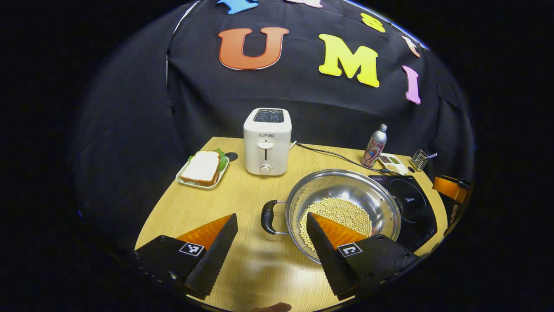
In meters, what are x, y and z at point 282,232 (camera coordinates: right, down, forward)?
(0.014, 0.169, 0.245)

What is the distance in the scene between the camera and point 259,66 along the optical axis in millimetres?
467

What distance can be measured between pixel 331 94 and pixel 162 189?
1008 millimetres

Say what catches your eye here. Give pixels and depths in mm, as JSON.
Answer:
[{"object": "white toaster", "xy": [266, 141], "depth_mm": 322}, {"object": "wooden table", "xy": [242, 195], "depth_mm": 320}, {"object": "sandwich", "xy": [202, 169], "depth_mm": 331}, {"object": "pot", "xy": [346, 190], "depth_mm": 311}]

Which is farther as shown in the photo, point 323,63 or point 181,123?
point 181,123

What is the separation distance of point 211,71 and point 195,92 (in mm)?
140

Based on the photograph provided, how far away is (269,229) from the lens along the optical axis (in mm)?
184

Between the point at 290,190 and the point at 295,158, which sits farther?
the point at 295,158

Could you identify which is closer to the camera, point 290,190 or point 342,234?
point 342,234

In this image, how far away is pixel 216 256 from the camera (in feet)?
0.231

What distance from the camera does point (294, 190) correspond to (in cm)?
26.3

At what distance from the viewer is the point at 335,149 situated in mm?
543

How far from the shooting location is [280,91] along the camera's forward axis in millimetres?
541

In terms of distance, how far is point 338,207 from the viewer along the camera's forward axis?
0.288 m

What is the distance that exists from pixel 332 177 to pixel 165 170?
756 millimetres

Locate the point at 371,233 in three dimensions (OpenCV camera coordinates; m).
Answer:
(0.213, 0.190, 0.212)

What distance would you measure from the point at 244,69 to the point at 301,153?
477mm

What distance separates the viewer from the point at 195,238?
0.080 m
